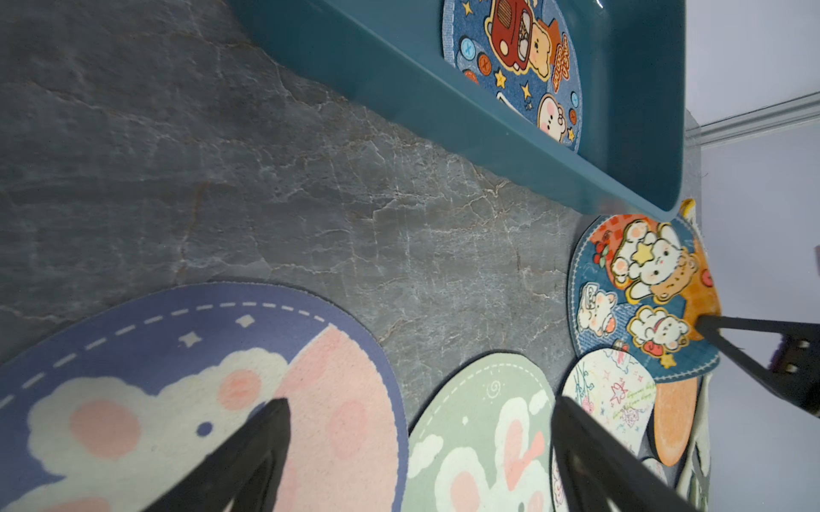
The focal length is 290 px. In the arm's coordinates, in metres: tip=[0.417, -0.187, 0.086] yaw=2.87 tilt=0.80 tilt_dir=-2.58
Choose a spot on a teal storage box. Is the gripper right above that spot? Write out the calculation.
Teal storage box: at (365, 47)
Where the gripper would land: (341, 367)
Offset right in the image ≈ -0.018 m (as if seen from straight overhead; perspective puts the point's pixel right of the landing spot)
Offset up in the image ≈ 0.116 m
Image right, in the arm's axes = (cos(yaw), sin(yaw)) = (cos(2.87), sin(2.87)) = (-0.963, 0.268)
Image up, in the arm's axes = (-sin(yaw), cos(yaw)) = (-0.268, -0.963)
Move = offset right × image right + offset up × image up = -0.018 × (-0.963, 0.268) + 0.116 × (-0.268, -0.963) = (-0.014, -0.117) m
New position = tip + move = (0.417, -0.187) + (-0.014, -0.117) = (0.403, -0.304) m
Distance to move = √((-0.014)² + (-0.117)²) = 0.118 m
Lined up (within 0.02 m)? 0.118 ≥ 0.02, so no
